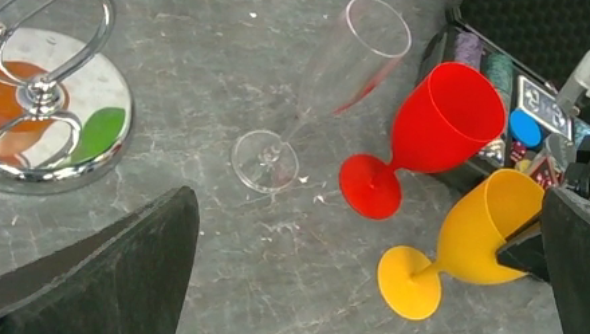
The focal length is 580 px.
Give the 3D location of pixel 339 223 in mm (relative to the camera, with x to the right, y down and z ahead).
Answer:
(46, 54, 569)

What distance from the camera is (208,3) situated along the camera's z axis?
628 mm

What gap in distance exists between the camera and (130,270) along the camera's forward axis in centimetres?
11.4

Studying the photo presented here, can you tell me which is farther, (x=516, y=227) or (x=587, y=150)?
(x=516, y=227)

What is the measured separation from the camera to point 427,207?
62.5 centimetres

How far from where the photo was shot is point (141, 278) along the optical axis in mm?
119

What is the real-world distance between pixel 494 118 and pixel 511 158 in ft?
0.580

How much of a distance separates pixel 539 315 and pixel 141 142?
17.88 inches

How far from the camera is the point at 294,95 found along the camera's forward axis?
62.0cm

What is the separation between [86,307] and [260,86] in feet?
1.701

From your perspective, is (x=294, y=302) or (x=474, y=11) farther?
(x=474, y=11)

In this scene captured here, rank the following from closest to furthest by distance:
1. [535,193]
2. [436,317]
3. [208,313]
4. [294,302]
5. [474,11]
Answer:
[535,193]
[208,313]
[294,302]
[436,317]
[474,11]

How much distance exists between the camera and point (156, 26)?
1.922 feet

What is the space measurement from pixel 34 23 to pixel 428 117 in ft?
1.147

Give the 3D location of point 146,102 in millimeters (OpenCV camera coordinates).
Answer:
(-130, -59, 543)

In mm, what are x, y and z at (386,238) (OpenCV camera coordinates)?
(94, 72, 583)

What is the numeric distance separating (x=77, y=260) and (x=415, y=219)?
53.5 centimetres

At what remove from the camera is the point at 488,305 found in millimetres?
599

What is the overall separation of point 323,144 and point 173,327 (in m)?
0.476

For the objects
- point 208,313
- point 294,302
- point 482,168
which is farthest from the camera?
point 482,168

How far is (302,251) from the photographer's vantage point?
0.537 m

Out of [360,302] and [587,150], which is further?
[360,302]

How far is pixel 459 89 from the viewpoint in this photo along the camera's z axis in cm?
51.1
